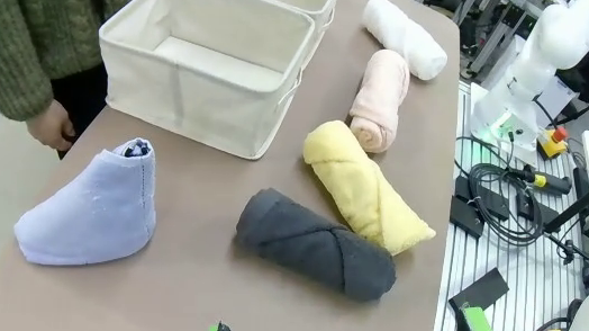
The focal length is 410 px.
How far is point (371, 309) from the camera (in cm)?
54.5
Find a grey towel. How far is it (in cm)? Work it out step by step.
Pixel: (283, 232)
Edge pixels: (243, 210), (390, 288)
Apparent size = √((390 - 243)² + (288 - 210)²) = 166 px
True size ≈ 20.7 cm
Distance = focal length × true size / apparent size = 410 × 20.7 / 166 = 51.1 cm
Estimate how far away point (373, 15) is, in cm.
82.6
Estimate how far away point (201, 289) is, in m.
0.500
